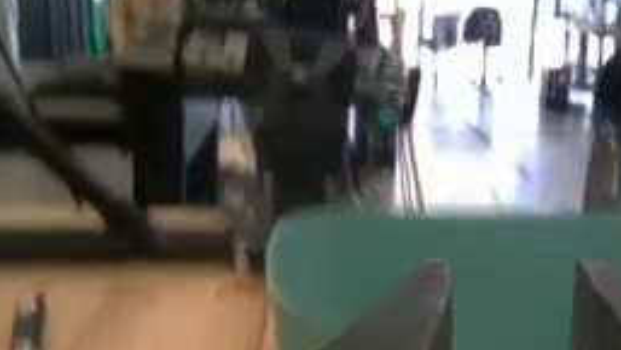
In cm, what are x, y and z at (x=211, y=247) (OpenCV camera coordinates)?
(-9.1, 7.0, 79.7)

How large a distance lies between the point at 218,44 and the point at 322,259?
0.689 ft

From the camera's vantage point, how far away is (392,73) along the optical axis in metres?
0.619

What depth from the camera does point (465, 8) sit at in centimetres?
517.0

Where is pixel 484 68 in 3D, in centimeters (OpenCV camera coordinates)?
(118.7, -72.2, 520.1)

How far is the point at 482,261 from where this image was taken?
0.510 meters

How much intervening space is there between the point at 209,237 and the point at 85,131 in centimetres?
54.4

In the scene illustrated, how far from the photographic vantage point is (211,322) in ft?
2.176

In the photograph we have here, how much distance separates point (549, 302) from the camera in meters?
0.513

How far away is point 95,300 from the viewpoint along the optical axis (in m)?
0.713

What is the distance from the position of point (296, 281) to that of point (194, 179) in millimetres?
848

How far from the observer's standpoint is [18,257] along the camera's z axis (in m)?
0.793

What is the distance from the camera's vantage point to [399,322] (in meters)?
0.082

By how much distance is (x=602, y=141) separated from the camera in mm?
569

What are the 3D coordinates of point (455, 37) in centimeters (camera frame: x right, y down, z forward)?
(98.2, -92.5, 517.6)

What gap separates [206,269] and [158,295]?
0.080 meters
